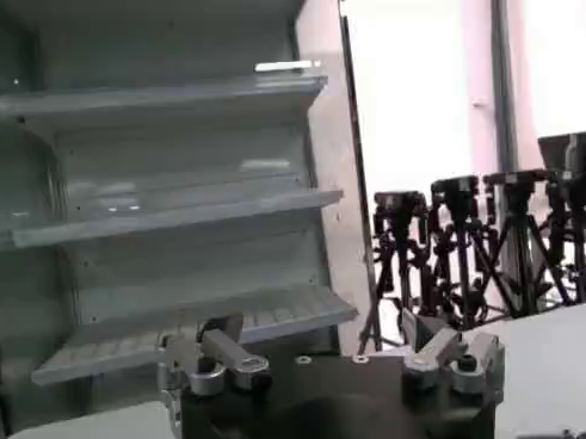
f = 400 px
Query: How much more depth does pixel [466, 212] have than pixel [555, 368]?
Options: 0.86 metres | 0.61 metres
Result: 0.86 metres
Query: Along the viewing direction, how far away is pixel [2, 70]?
Options: 4.28 metres | 2.24 metres | 8.18 metres | 1.17 metres
Result: 1.17 metres
Query: So how far is pixel [571, 215] from pixel [470, 159]?
Options: 0.55 metres | 0.31 metres
Result: 0.55 metres
Query: does the camera sit more than 2 metres from pixel [35, 206]
Options: No | Yes
Result: No
Query: Give me the range from the camera to pixel [571, 215].
Options: 0.65 metres | 1.00 metres | 1.55 metres
Result: 1.55 metres
Query: Which one's nearer, pixel [470, 159] or pixel [246, 62]?
Options: pixel [470, 159] | pixel [246, 62]
Result: pixel [246, 62]
Query: Any idea how far pixel [35, 206] is from pixel [246, 62]?
Options: 0.34 metres | 0.55 metres | 0.21 metres | 0.89 metres
Result: 0.89 metres
